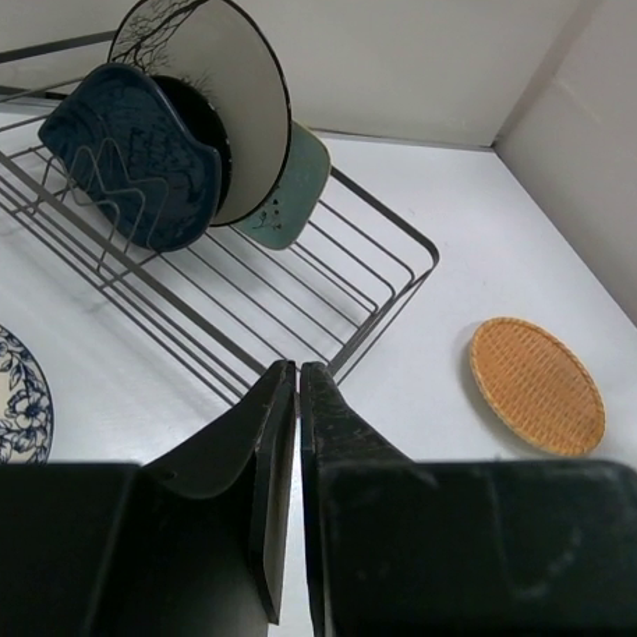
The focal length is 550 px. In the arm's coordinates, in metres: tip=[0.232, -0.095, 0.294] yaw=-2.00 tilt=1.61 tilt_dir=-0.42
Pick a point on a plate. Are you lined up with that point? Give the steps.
Plate: at (188, 34)
Where the gripper would land if lowered vertically: (145, 610)
Gap right in the picture ≈ -0.070 m, ignoring height (the point only appears right of the landing spot because of the viewpoint)
Gap up in the picture ≈ 0.410 m
Picture right, in the arm's axes = (cos(yaw), sin(yaw)) = (cos(-2.00), sin(-2.00)) = (-0.416, -0.909)
Picture up, in the arm's axes = (-sin(yaw), cos(yaw)) = (0.909, -0.416)
Move = gap right × picture right + gap up × picture up = -0.070 × (-0.416, -0.909) + 0.410 × (0.909, -0.416) = (0.402, -0.107) m
Goal = tip + move = (0.232, -0.095) + (0.402, -0.107) = (0.634, -0.202) m
Length of the move = √(0.402² + (-0.107)²) = 0.416 m
Lined up (within 0.02 m)? 0.416 ≥ 0.02, so no
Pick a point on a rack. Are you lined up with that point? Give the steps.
Rack: at (232, 305)
Where the gripper would land if lowered vertically: (145, 610)
Gap right in the picture ≈ 0.030 m
Gap up in the picture ≈ 0.268 m
Picture right, in the arm's axes = (cos(yaw), sin(yaw)) = (cos(-2.00), sin(-2.00)) = (-0.416, -0.909)
Picture up, in the arm's axes = (-sin(yaw), cos(yaw)) = (0.909, -0.416)
Move = gap right × picture right + gap up × picture up = 0.030 × (-0.416, -0.909) + 0.268 × (0.909, -0.416) = (0.231, -0.139) m
Goal = tip + move = (0.232, -0.095) + (0.231, -0.139) = (0.463, -0.234) m
Length of the move = √(0.231² + (-0.139)²) = 0.270 m
Lined up (within 0.02 m)? 0.270 ≥ 0.02, so no
